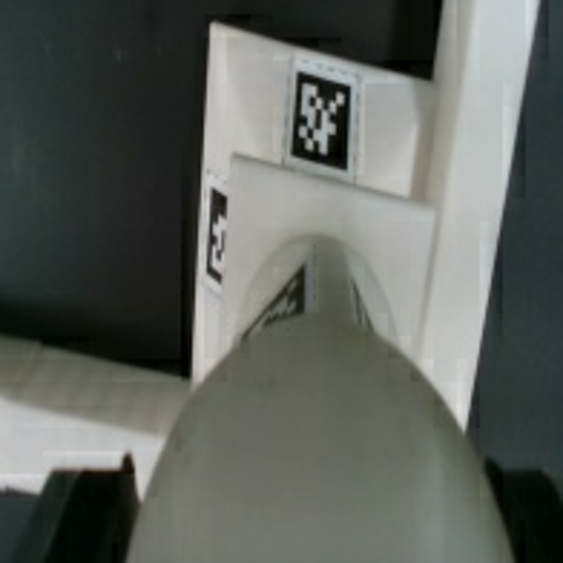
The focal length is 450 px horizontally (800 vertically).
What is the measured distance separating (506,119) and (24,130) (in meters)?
0.180

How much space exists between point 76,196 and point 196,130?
5.2 centimetres

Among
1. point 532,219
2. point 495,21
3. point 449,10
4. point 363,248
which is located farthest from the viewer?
point 532,219

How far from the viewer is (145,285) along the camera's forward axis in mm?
193

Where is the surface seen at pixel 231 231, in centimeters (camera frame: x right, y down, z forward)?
(-1.4, -0.8, 12.5)

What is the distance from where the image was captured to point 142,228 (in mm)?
189

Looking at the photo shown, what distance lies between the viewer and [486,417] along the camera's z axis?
206mm

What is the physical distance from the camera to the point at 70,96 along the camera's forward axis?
0.587 ft

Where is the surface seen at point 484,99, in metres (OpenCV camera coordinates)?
(0.067, -0.034, 0.150)

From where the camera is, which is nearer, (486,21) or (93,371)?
(486,21)

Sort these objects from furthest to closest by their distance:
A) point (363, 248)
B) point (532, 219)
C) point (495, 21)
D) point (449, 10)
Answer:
point (532, 219) → point (449, 10) → point (495, 21) → point (363, 248)

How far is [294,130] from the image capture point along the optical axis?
16.3 centimetres

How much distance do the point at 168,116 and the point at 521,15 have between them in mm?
128

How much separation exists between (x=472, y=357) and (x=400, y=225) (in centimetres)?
6.2

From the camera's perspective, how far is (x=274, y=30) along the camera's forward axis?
0.175 m

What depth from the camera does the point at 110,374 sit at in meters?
0.192

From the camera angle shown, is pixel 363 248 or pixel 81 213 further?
pixel 81 213

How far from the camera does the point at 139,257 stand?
0.626 feet

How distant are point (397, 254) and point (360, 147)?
46mm

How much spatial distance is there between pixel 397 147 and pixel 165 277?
9.9 cm

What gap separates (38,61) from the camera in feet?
0.579

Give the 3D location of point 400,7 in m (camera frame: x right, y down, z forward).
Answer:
(0.046, -0.060, 0.174)

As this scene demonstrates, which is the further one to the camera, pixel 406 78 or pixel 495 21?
pixel 406 78
